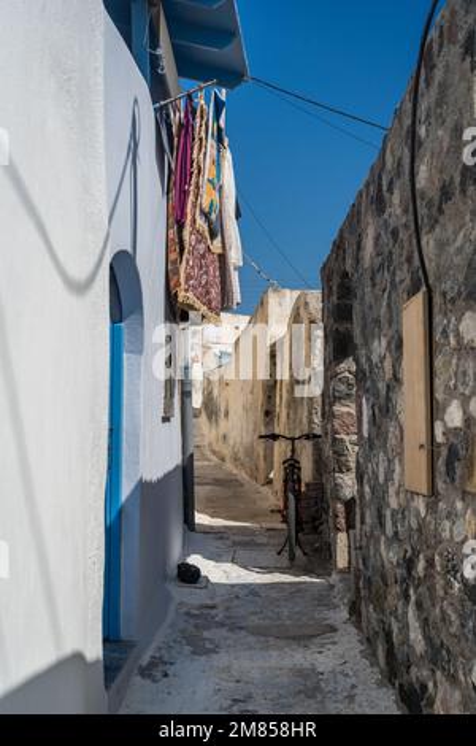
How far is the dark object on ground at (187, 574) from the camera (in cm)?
565.4
